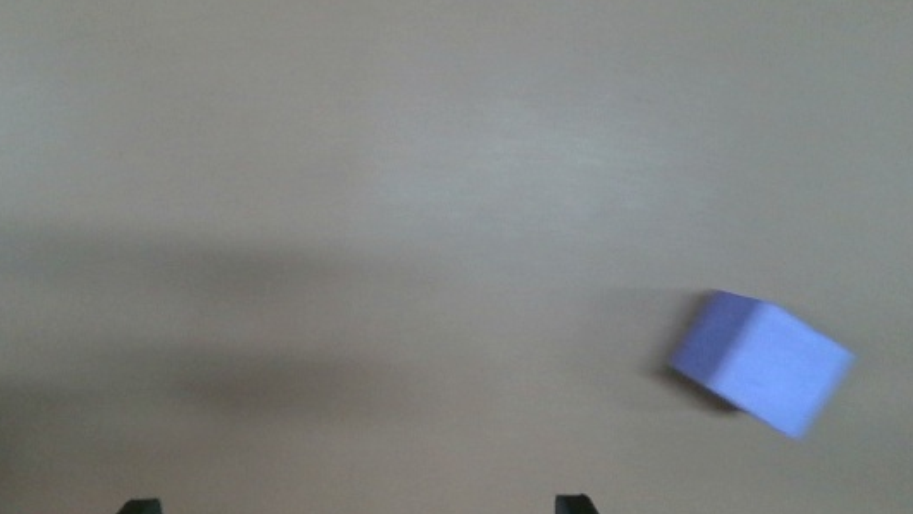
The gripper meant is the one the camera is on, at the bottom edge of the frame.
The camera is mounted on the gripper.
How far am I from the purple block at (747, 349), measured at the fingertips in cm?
28.3 cm.
